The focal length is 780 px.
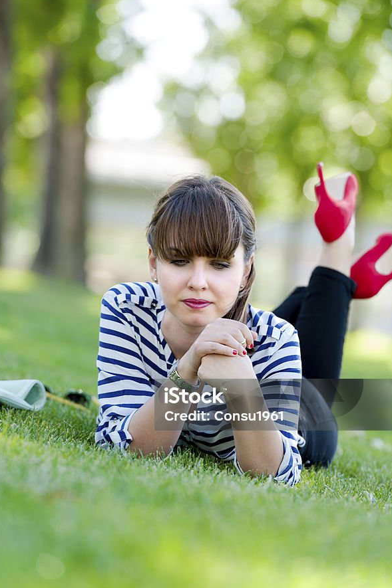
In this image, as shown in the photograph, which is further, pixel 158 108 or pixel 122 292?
pixel 158 108

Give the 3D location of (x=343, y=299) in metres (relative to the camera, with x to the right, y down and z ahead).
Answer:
(0.74, 0.03, 3.92)

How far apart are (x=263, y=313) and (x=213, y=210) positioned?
533mm

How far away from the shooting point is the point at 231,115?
928 inches

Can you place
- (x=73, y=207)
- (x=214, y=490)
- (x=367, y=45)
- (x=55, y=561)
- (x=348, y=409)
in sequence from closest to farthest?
(x=55, y=561), (x=214, y=490), (x=348, y=409), (x=367, y=45), (x=73, y=207)

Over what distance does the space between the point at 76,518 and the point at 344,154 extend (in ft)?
60.2

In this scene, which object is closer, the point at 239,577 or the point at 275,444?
the point at 239,577

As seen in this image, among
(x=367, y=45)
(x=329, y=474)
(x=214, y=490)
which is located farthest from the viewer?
(x=367, y=45)

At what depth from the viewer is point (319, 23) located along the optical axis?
477 inches

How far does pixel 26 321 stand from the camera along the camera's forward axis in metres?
8.05

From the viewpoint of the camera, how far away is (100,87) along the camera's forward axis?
1576 cm

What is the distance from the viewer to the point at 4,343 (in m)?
6.07

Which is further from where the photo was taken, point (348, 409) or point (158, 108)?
point (158, 108)

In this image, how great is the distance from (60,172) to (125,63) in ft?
10.5

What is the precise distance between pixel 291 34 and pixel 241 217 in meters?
11.0

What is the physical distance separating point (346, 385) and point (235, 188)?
66.7 inches

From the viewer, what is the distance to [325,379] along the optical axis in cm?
372

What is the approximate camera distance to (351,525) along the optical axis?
2.00 metres

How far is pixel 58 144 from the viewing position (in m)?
16.6

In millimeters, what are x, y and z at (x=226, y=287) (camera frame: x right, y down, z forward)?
(103, -22, 2636)

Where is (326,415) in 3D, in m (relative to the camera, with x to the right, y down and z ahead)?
(0.59, 0.55, 3.54)

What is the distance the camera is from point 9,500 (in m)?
1.74

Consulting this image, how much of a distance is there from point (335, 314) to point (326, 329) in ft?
0.35
